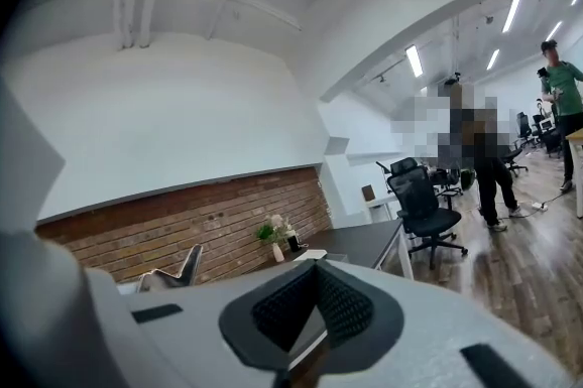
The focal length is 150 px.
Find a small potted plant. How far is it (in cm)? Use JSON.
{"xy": [271, 231], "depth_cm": 101.0}
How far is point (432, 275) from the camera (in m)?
1.120
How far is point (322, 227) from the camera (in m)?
1.543
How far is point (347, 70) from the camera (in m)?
1.310
